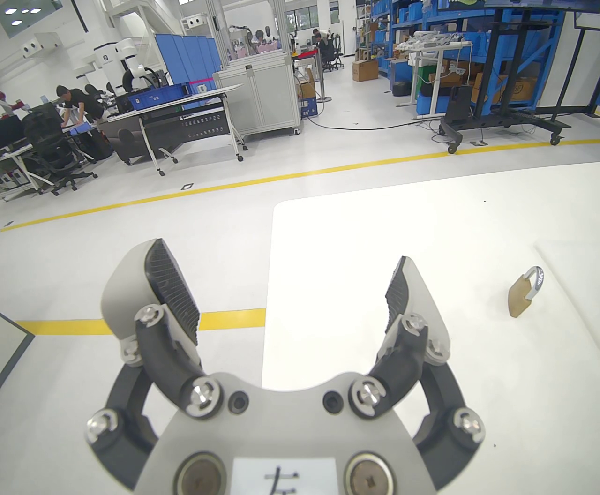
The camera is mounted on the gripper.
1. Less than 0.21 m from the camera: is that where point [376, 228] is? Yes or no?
no
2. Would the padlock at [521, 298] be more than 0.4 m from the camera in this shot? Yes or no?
no
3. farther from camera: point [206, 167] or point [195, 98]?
point [206, 167]
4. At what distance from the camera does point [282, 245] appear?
0.414 m
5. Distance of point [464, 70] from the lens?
2.237 m
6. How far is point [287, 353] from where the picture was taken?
0.281 m
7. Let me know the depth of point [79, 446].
0.870 m
